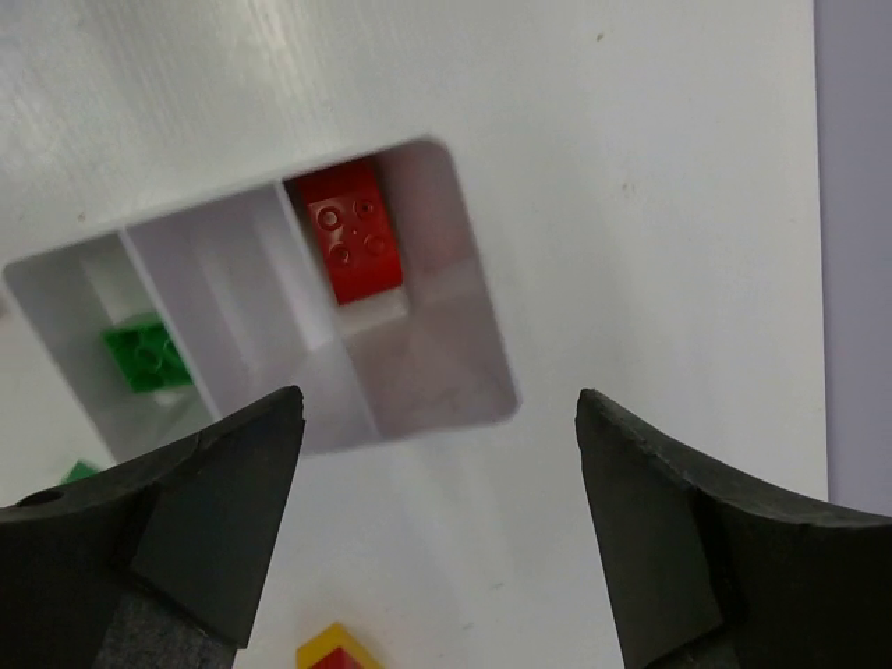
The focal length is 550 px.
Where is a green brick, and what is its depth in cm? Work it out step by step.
Location: (145, 356)
Edge pixels: (129, 325), (163, 389)
Apparent size = sqrt((163 - 129)**2 + (389 - 325)**2) = 72 px
True size ~ 3.1 cm
Distance = focal length * true size / apparent size = 550 * 3.1 / 72 = 23.7 cm
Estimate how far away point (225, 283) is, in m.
0.264
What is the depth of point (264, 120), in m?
0.250
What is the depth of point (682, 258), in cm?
34.4
